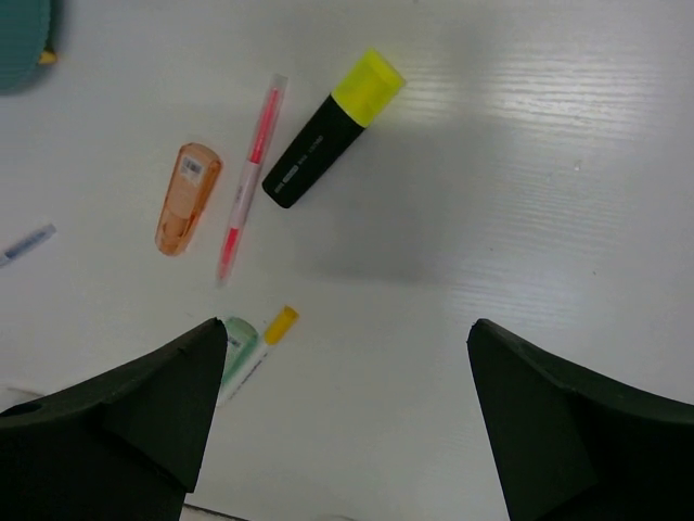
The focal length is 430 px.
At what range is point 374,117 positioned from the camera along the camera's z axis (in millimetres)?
246

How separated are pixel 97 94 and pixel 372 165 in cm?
19.0

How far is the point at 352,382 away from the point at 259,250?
0.401ft

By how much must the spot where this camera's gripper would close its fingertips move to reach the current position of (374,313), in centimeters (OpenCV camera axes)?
(1.6, 1.1, 14.8)

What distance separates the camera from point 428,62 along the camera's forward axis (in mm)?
229

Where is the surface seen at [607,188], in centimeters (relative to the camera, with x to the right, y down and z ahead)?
(14.0, -4.3, 23.3)

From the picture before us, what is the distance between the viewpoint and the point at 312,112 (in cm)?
25.3

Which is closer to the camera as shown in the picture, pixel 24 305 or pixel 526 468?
pixel 526 468

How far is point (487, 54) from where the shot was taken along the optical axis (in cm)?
22.1

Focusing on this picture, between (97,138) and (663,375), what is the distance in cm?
40.7

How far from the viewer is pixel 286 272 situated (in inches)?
11.82

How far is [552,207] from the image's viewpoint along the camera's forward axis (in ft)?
0.800

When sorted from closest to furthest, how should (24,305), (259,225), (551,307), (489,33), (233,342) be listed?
(489,33) → (551,307) → (259,225) → (233,342) → (24,305)

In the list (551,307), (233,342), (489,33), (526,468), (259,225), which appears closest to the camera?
(526,468)

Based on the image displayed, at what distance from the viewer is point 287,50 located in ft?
0.794

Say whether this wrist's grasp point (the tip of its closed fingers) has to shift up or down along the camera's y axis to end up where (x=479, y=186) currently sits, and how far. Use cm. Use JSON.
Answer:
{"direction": "up", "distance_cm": 6.8}

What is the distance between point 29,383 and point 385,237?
0.393 metres

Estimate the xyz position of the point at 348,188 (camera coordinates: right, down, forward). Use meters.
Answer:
(-0.004, -0.048, 0.266)

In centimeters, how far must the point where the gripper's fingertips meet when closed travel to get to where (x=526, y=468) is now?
7.0

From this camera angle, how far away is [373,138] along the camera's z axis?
0.251 metres

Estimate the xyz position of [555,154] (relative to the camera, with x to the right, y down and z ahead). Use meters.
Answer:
(0.110, -0.061, 0.233)

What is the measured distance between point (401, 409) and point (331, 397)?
0.056 metres

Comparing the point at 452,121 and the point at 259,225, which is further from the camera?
the point at 259,225

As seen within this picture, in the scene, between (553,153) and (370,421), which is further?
(370,421)

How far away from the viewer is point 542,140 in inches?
9.11

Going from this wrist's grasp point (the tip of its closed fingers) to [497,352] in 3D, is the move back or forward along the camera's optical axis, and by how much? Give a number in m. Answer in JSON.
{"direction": "back", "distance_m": 0.029}

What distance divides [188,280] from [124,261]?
0.182ft
